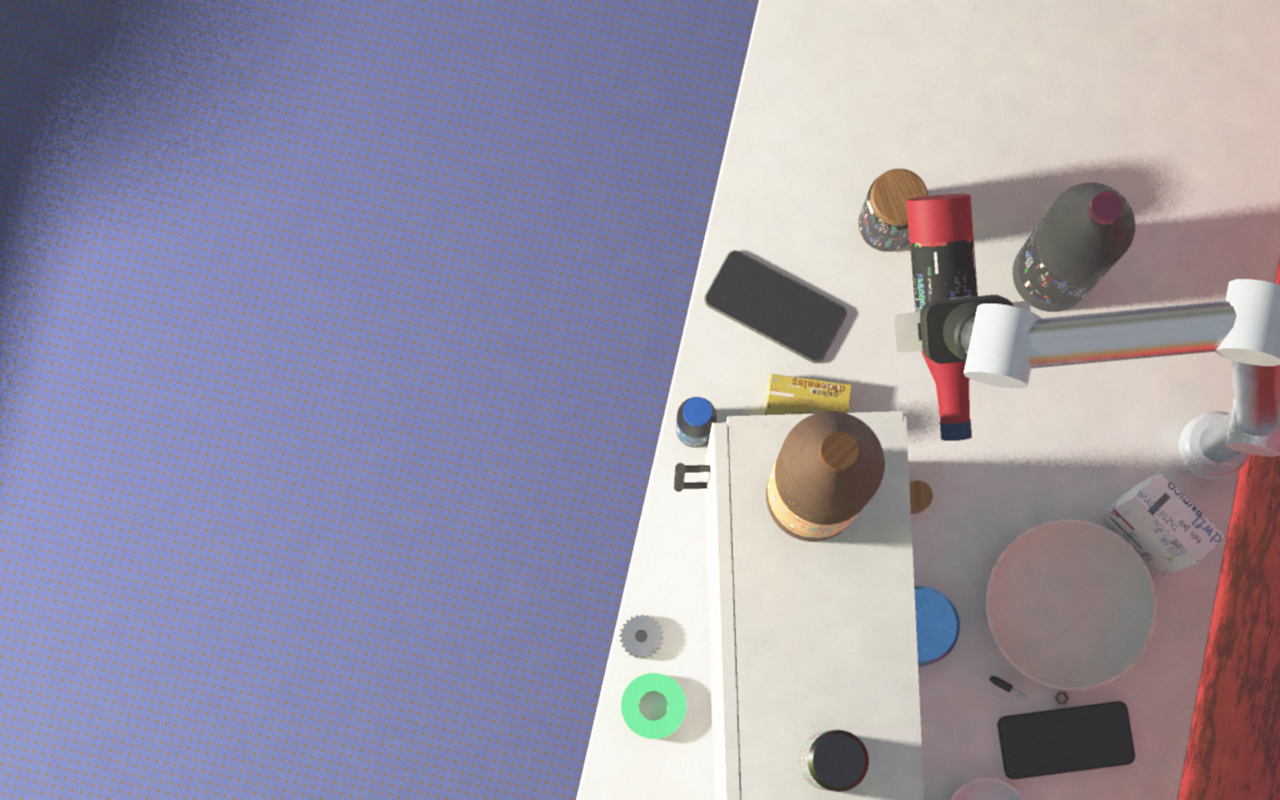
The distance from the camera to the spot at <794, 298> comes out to 2.53 m.
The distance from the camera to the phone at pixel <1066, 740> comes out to 2.45 m.
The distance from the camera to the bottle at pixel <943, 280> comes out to 2.14 m.
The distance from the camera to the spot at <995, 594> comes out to 2.46 m.
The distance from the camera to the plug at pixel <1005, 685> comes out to 2.46 m.
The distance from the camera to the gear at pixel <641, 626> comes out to 2.46 m.
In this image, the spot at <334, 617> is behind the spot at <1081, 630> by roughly 0.90 m.
